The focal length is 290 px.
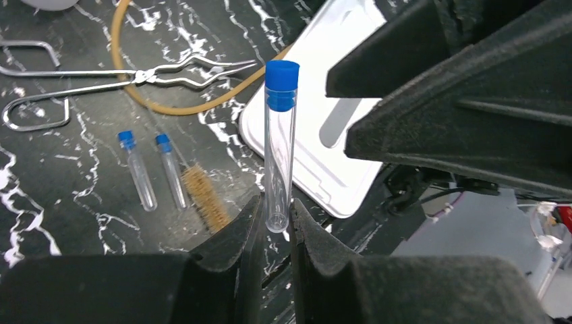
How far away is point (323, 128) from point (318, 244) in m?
0.31

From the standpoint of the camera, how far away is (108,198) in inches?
11.21

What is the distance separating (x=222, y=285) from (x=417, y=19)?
12.8cm

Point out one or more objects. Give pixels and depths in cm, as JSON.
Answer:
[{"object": "tube brush", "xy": [206, 202], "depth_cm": 31.3}, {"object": "blue-capped test tube", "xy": [280, 146], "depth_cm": 11.9}]

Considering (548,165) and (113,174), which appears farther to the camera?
(113,174)

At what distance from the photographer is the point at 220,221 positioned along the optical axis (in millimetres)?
322

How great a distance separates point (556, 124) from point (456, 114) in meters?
0.03

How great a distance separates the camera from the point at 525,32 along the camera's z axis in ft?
0.24

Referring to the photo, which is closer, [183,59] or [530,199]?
[183,59]

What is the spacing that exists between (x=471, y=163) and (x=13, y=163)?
1.098 feet

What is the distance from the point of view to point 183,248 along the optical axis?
1.046 feet

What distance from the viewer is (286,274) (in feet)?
1.25

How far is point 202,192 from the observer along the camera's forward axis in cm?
31.1

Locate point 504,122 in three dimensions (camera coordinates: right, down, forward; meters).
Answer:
(0.069, -0.013, 0.088)

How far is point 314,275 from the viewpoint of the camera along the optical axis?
4.3 centimetres

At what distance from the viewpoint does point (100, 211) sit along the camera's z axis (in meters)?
0.28

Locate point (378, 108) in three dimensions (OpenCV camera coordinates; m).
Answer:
(0.031, -0.018, 0.093)

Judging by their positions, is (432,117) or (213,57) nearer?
(432,117)
